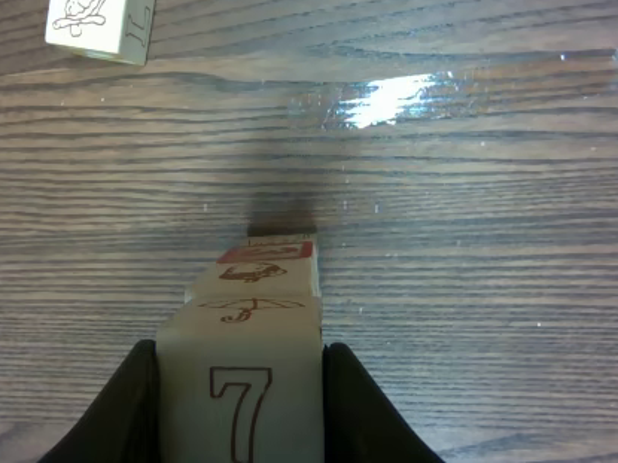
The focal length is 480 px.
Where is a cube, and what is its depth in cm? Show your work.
Location: (100, 2)
Edge pixels: (50, 5), (150, 20)
Apparent span = sqrt((150 - 50)^2 + (20 - 5)^2) = 101 px
True span: about 3.8 cm
Distance = focal length * true span / apparent span = 480 * 3.8 / 101 = 18.1 cm
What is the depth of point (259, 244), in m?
0.186
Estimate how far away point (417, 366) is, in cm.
20.3
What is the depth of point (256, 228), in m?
0.208
